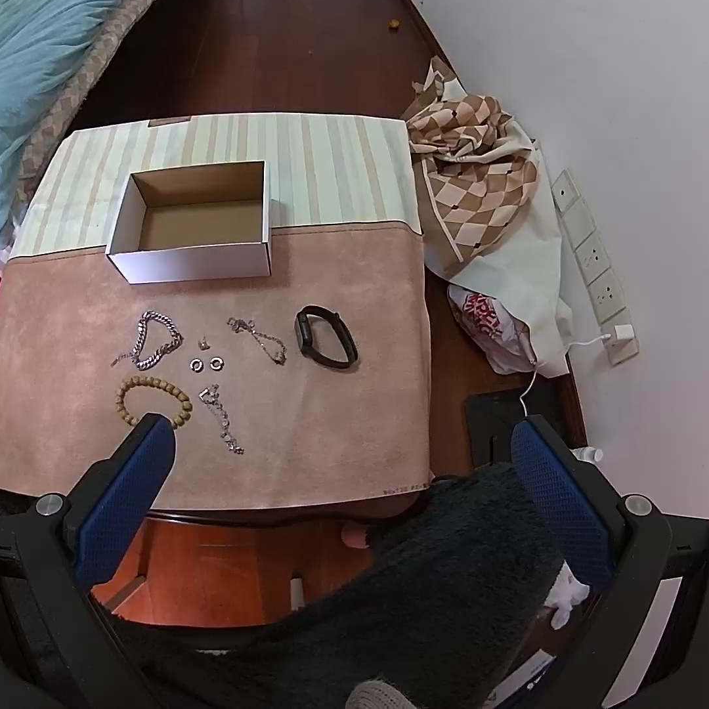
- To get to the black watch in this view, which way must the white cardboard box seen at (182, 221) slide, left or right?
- right
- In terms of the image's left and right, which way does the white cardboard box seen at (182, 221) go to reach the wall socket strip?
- right
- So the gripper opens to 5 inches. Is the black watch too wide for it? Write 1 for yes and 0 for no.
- 0
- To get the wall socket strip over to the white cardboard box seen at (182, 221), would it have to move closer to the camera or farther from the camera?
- closer
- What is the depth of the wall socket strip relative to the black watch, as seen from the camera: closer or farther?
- farther
